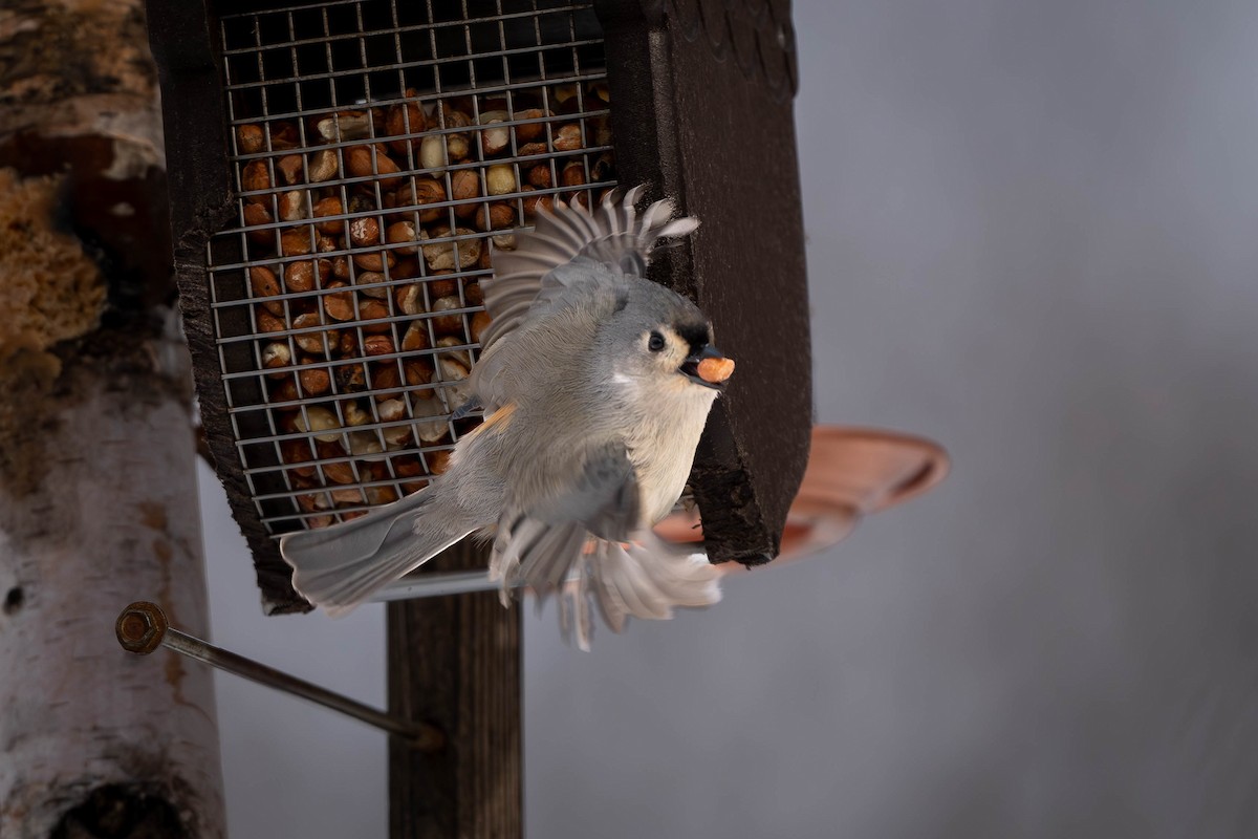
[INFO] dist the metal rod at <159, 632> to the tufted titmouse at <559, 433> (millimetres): 125
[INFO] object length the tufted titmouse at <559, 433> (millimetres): 150
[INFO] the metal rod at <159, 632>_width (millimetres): 6
